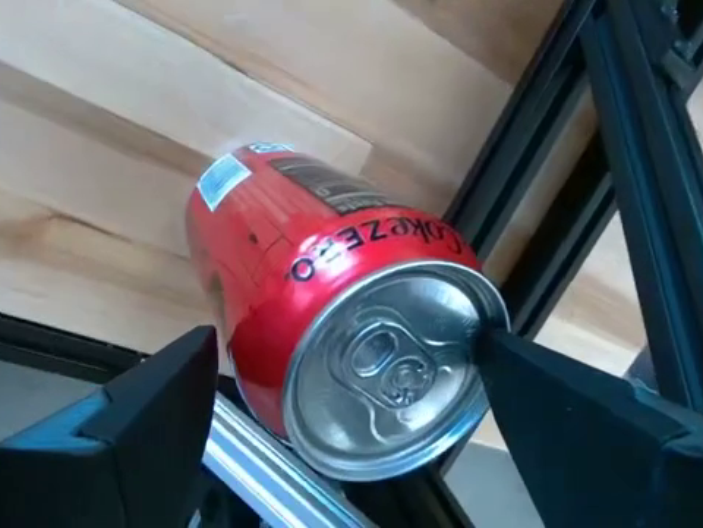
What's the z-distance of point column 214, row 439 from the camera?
~206 mm
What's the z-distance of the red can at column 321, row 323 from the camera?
~92 mm
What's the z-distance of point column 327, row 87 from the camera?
~195 mm
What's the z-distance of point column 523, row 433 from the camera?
~90 mm
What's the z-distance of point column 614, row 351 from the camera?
~296 mm
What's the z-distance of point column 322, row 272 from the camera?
~94 mm
